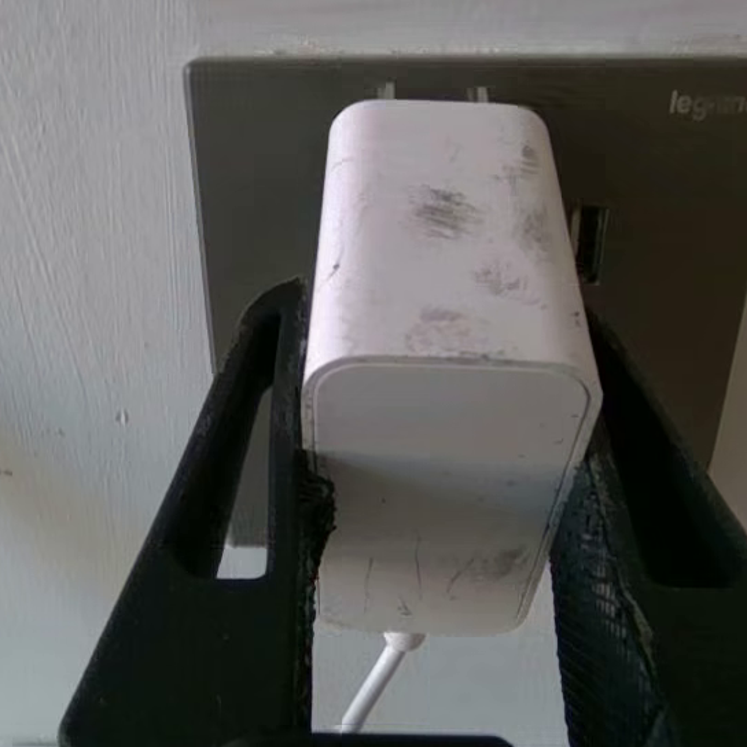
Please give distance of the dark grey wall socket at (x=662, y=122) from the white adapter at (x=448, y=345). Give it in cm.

6.0

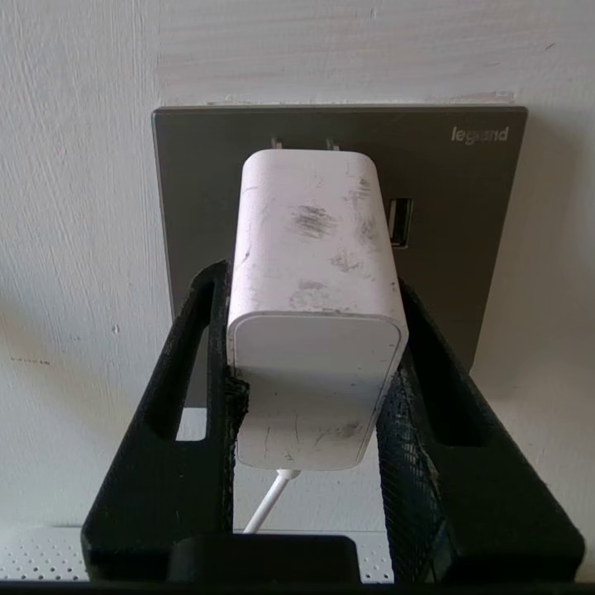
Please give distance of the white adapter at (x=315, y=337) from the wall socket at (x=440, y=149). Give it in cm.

6.1

